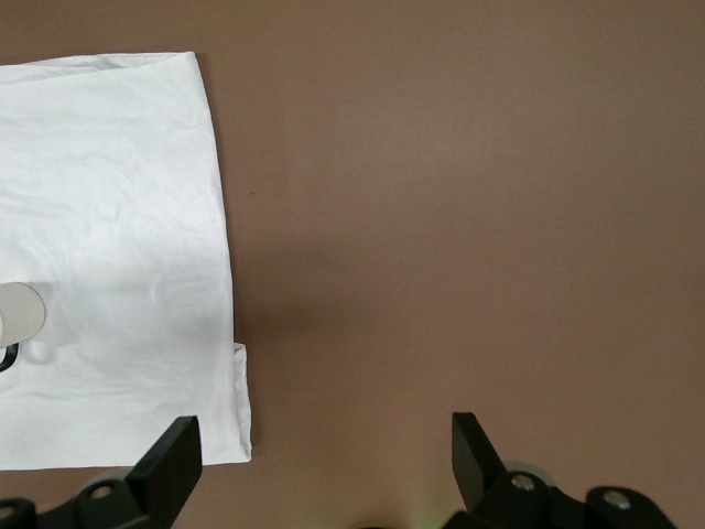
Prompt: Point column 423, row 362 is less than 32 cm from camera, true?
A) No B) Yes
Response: A

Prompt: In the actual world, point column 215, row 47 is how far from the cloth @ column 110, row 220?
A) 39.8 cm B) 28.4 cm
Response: B

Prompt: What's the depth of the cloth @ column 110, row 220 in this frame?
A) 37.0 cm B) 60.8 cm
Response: B

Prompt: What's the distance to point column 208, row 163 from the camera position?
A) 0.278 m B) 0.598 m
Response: B

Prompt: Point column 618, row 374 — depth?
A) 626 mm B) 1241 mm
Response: A

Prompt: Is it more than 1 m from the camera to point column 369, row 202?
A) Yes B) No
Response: B

